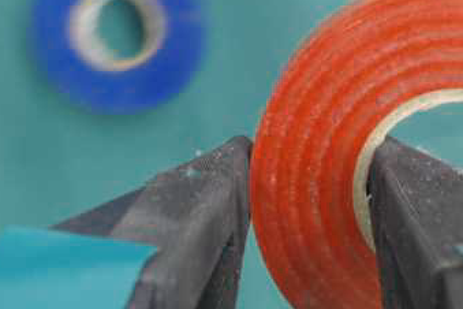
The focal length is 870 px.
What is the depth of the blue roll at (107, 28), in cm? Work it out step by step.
Real size ≈ 7.7 cm
Opposite edges: (33, 28), (202, 28)
Size in pixels = 202 - 33 = 169 px
Distance from the camera = focal length × real size / size in pixels = 870 × 7.7 / 169 = 39.6 cm
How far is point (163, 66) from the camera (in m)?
0.389
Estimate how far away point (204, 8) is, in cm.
40.5
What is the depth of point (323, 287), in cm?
15.4
